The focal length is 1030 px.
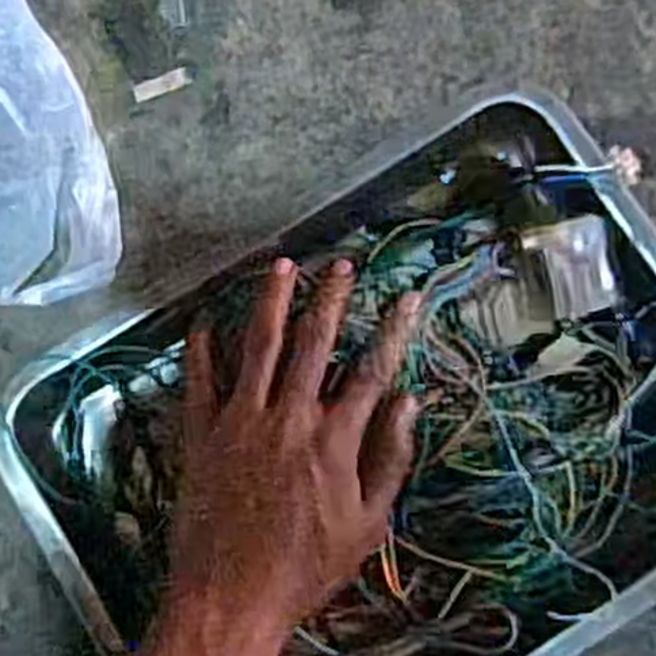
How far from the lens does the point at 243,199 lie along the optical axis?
0.579 meters

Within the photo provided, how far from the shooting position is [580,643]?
530mm

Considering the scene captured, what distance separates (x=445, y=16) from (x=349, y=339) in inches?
7.95

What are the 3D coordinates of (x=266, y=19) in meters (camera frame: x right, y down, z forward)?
(-0.036, -0.181, 0.591)

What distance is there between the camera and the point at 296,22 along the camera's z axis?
1.943ft

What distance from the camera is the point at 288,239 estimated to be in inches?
22.03

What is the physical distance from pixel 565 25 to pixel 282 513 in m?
0.330

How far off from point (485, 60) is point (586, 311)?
15.4cm

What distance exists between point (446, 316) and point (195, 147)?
0.558 ft

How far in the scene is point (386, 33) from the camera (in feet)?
1.962

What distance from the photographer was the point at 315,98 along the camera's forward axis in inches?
23.24

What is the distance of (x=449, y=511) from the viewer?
22.10 inches

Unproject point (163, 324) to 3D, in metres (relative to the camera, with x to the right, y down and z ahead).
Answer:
(-0.088, -0.002, 0.541)

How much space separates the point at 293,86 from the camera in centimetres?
58.9

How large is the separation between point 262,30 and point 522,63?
0.151 m

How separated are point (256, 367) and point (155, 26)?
22.2 cm

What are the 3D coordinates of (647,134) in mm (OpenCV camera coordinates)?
(180, -112, 611)

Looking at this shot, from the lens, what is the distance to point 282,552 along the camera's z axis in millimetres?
488
